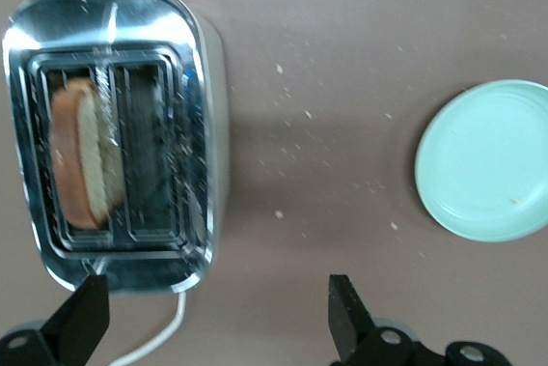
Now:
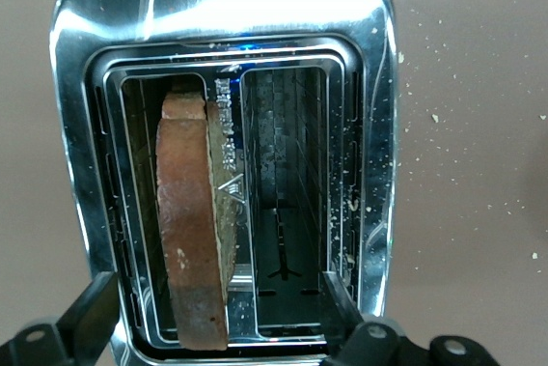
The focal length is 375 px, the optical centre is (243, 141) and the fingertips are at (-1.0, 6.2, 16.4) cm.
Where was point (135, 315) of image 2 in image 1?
[52, 221]
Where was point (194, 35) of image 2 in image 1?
[83, 44]
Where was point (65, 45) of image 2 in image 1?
[12, 50]
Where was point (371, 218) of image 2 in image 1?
[194, 157]
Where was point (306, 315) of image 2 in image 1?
[165, 225]
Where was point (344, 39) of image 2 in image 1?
[170, 47]
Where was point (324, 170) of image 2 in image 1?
[165, 126]
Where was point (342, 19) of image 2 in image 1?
[165, 37]
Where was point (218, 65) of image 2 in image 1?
[99, 61]
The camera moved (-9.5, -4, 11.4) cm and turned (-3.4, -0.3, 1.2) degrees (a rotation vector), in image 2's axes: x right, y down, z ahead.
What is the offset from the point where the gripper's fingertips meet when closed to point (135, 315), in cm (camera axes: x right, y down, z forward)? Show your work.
Same point in image 1: (52, 221)
Lens distortion: small
Corrected for the turn = (52, 221) rotated by (3.4, 0.3, -1.2) degrees = (58, 202)
Shift in y = 202 - 315 = -113 px
Pixels from centre = 202 - 141 = 61 px
Depth = (focal length × move down - pixels from centre × move ahead) / shift = (375 × (-4) - 61 × 11.4) / (-113) = (-1500 - 695.4) / (-113) = -2195.4 / (-113) = 19.4 cm
Right of the camera = (x - centre x) × depth / focal length = (135 - 243) × 19.4 / 375 = -5.6 cm
Down from the camera = (y - centre y) × depth / focal length = (315 - 141) × 19.4 / 375 = 9.0 cm
Offset = (right, down, depth) - fingertips = (-5.6, 9.0, 19.4) - (-1.0, 6.2, 16.4) = (-4.6, 2.8, 3.0) cm
If I closed now, would that point be between the fingertips? no
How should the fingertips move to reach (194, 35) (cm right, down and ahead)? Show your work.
Same point in image 1: (83, 44)
Lens distortion: small
Corrected for the turn = (83, 44) rotated by (3.4, 0.3, -1.2) degrees = (80, 24)
Shift in x = 80 - 194 = -114 px
Pixels from centre = 80 - 243 = -163 px
Depth = (focal length × move right - pixels from centre × move ahead) / shift = (375 × (-9.5) - (-163) × 11.4) / (-114) = (-3562.5 - (-1858.2)) / (-114) = -1704.3 / (-114) = 14.9 cm
Right of the camera = (x - centre x) × depth / focal length = (194 - 243) × 14.9 / 375 = -1.9 cm
Down from the camera = (y - centre y) × depth / focal length = (35 - 141) × 14.9 / 375 = -4.2 cm
Offset = (right, down, depth) - fingertips = (-1.9, -4.2, 14.9) - (-1.0, 6.2, 16.4) = (-0.9, -10.4, -1.5) cm
If I closed now, would that point be between the fingertips? no
